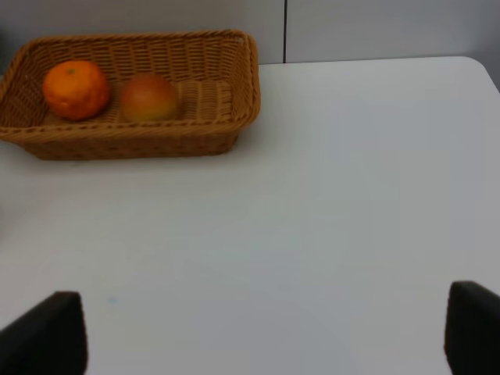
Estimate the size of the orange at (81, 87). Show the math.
True size ≈ 7.1 cm
Endpoints: (45, 100), (106, 79)
Apparent size = √((106 − 45)² + (100 − 79)²) = 65 px
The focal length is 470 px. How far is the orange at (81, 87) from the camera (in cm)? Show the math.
Depth = focal length × true size ÷ apparent size = 470 × 7.1 ÷ 65 = 51.3 cm
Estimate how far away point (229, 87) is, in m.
0.59
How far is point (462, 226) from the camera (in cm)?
44.7
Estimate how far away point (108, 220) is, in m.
0.47
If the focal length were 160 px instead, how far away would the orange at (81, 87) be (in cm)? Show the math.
Depth = focal length × true size ÷ apparent size = 160 × 7.1 ÷ 65 = 17.5 cm
